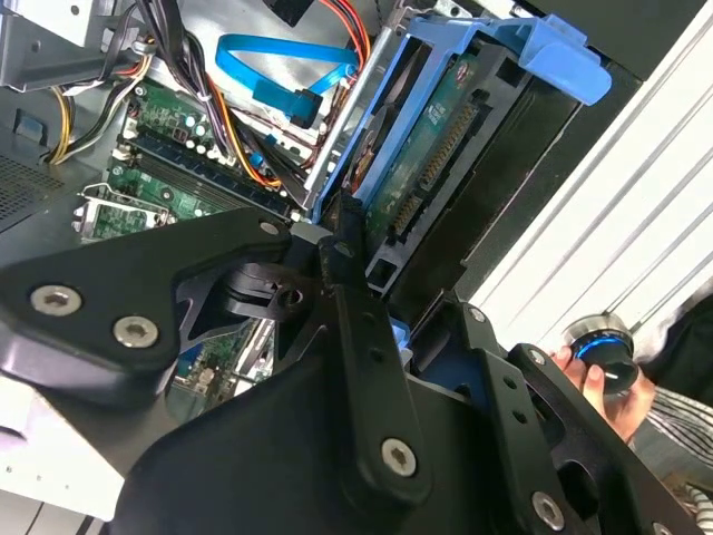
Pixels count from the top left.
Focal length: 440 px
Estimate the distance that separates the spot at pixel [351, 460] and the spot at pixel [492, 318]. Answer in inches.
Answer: 16.5 inches
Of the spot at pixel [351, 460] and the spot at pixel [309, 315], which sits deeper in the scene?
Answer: the spot at pixel [309, 315]
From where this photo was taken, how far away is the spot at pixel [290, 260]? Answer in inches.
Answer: 4.6 inches
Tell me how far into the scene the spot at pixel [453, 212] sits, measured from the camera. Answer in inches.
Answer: 4.8 inches
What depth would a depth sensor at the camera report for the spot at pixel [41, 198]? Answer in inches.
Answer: 12.5 inches
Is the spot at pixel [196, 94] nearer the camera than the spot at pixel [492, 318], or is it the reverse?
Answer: the spot at pixel [196, 94]
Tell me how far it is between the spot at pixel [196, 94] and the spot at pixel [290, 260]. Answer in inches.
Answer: 8.7 inches
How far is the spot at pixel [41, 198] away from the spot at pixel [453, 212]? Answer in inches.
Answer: 12.7 inches
